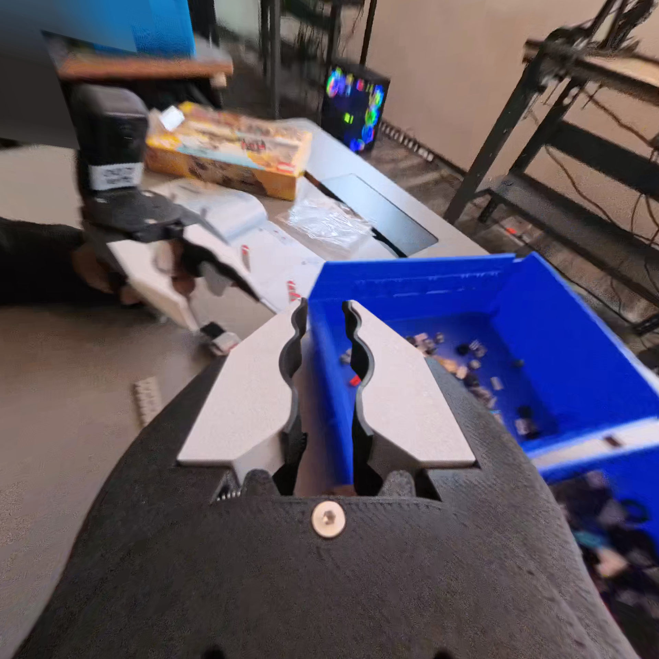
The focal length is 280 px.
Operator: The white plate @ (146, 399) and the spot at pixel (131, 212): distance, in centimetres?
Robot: It's about 17.6 centimetres.
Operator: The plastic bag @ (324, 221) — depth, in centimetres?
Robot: About 48.7 centimetres from the camera.
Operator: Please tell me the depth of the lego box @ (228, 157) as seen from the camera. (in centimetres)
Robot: The lego box @ (228, 157) sits about 47.5 centimetres away.
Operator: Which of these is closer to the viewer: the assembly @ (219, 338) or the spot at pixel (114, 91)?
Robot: The spot at pixel (114, 91) is nearer the lens.
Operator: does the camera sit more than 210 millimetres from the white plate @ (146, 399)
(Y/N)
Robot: Y
